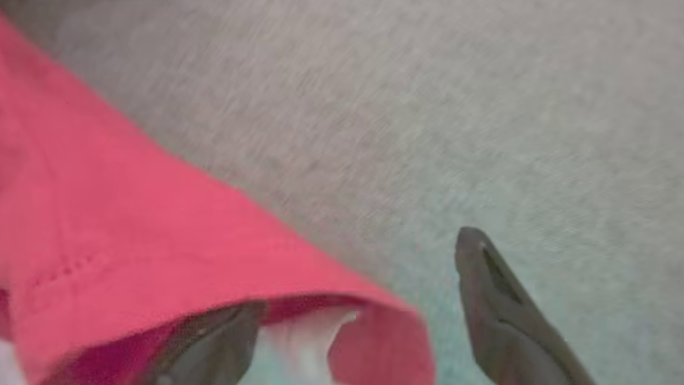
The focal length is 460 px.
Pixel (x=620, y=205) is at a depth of 14.9 centimeters.
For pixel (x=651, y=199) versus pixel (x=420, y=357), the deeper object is pixel (x=651, y=199).
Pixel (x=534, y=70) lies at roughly 15.9 centimeters from the camera.
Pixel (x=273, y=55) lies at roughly 15.1 centimeters from the camera.
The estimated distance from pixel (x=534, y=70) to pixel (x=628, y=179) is 4.9 centimeters.
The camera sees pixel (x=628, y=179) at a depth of 15.2 centimeters.
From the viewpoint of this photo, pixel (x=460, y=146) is 14.9 centimeters away.
